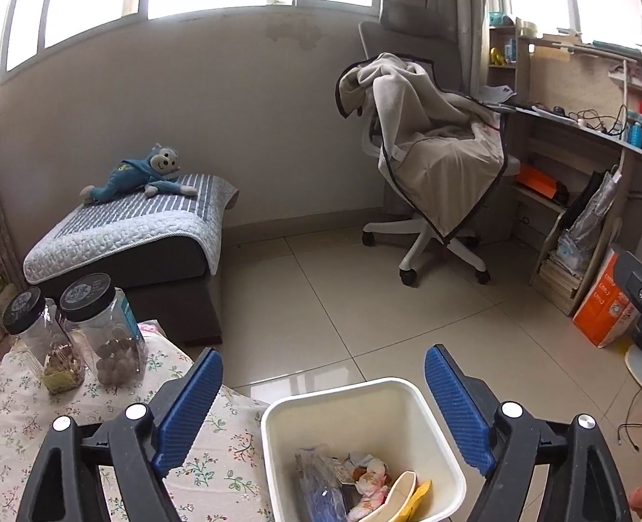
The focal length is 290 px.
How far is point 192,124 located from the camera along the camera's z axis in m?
0.980

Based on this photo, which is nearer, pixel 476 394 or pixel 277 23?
pixel 476 394

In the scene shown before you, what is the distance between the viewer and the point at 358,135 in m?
1.238

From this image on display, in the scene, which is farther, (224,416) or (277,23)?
(277,23)

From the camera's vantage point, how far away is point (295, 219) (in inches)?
52.40

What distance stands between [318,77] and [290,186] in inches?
19.58

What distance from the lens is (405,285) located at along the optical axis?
1.031m

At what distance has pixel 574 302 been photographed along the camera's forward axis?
80.2 centimetres

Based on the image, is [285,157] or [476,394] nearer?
[476,394]

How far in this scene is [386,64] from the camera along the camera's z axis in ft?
2.545

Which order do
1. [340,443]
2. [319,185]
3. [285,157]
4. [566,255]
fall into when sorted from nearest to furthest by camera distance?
[340,443], [566,255], [285,157], [319,185]

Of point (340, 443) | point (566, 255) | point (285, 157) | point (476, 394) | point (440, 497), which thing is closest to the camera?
point (476, 394)

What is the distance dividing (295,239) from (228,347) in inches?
26.26

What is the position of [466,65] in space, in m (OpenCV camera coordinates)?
(0.652, -0.899, 0.995)

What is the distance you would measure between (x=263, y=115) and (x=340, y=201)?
1.780ft

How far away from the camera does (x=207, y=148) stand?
104.8 centimetres

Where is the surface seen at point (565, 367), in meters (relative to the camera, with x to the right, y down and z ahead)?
(0.778, 0.327, 0.642)

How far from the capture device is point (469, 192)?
75.3cm

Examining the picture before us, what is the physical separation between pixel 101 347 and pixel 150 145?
933mm

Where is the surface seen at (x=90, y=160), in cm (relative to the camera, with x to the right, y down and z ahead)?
(-93.0, -42.1, 86.4)

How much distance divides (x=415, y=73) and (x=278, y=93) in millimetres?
545

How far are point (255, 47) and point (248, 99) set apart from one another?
224mm

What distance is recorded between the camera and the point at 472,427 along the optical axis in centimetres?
6.6
